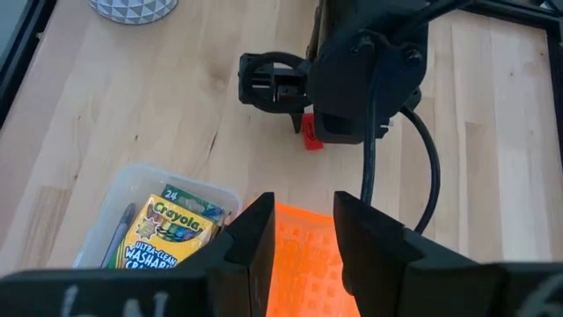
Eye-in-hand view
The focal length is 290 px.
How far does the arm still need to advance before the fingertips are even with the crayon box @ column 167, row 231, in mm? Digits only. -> 140
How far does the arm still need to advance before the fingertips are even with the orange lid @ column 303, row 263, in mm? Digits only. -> 158
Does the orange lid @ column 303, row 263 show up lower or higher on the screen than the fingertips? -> lower
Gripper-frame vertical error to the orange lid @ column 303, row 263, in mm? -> down 162
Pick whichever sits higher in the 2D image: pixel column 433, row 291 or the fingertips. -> the fingertips
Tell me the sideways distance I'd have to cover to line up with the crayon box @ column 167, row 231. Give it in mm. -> left 122
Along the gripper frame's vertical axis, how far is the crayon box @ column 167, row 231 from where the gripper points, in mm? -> down 108
